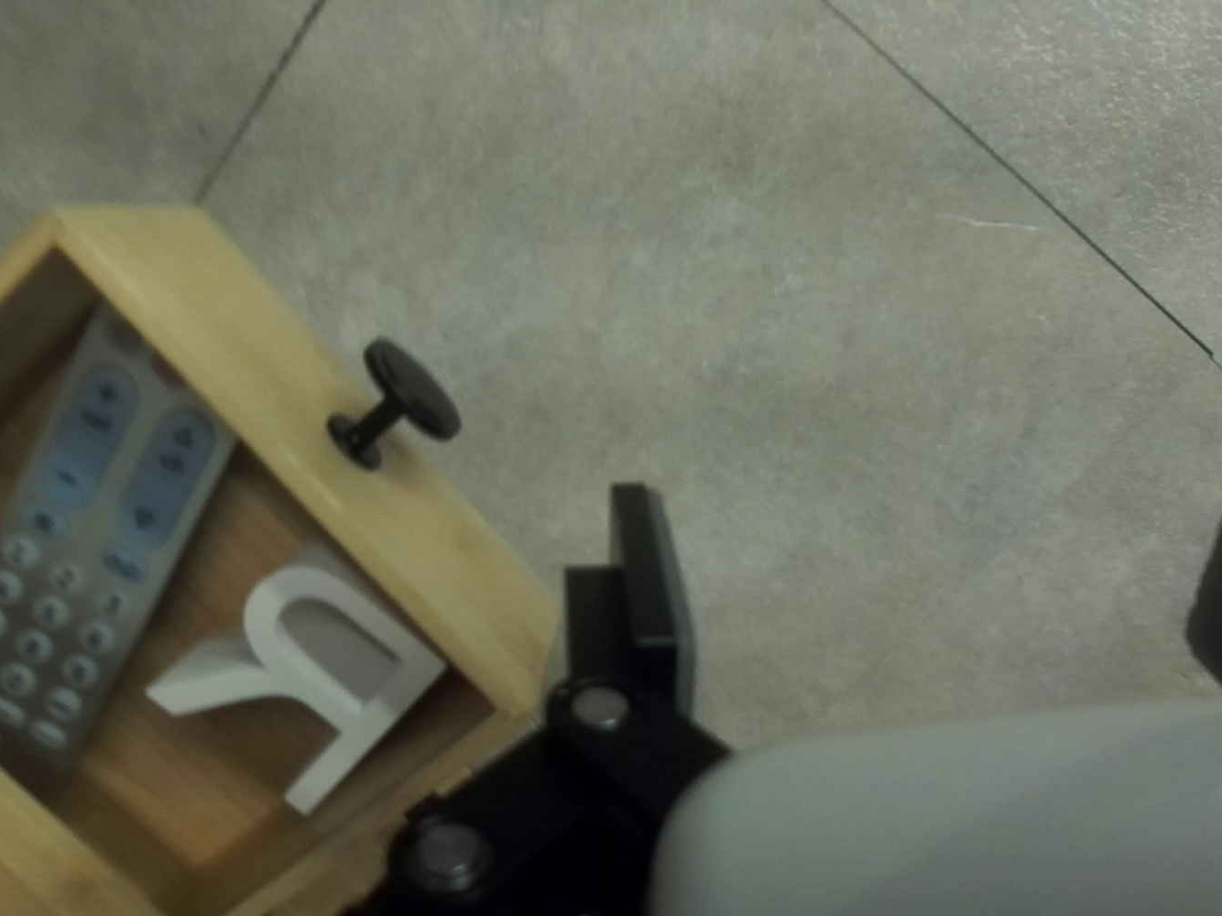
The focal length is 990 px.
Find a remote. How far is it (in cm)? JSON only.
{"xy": [92, 550], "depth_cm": 28.1}
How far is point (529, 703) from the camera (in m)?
0.245
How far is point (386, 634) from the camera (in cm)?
26.2
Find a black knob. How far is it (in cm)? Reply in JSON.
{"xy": [409, 389], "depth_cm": 24.7}
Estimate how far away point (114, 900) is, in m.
0.250
